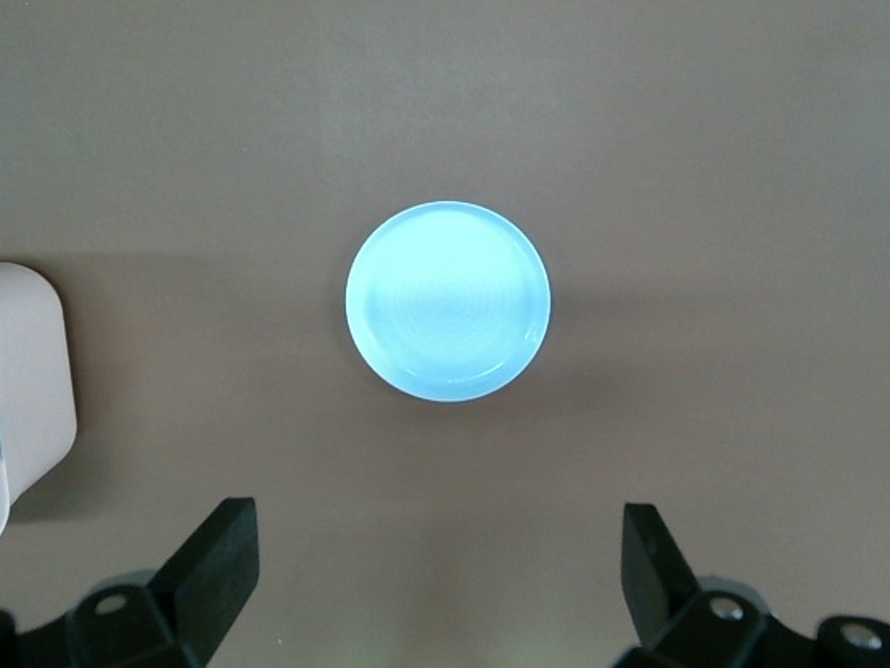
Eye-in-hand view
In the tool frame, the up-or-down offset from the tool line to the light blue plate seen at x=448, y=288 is 0.013 m up.
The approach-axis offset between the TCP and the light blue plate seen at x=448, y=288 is 0.416 m.
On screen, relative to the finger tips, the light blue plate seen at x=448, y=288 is higher.
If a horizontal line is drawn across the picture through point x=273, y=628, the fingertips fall above it.
